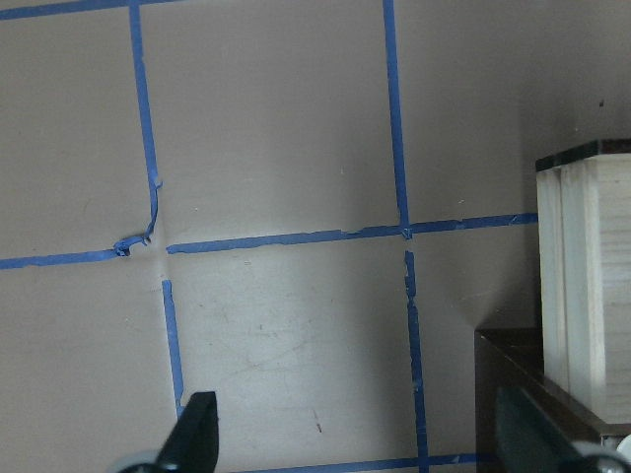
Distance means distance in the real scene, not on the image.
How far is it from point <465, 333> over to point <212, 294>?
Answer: 254 mm
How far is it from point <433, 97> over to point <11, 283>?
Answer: 454 mm
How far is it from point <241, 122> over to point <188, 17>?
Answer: 109 mm
